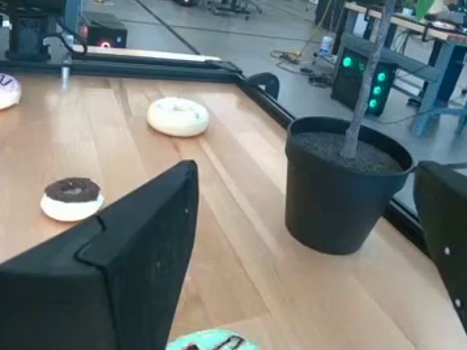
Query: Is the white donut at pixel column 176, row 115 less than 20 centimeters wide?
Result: Yes.
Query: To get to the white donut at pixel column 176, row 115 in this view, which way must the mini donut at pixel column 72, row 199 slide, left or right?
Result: Right.
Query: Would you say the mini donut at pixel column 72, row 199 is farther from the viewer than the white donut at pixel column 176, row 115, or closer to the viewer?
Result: Closer.
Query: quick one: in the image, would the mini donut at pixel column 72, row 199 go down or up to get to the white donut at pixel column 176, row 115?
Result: Up.
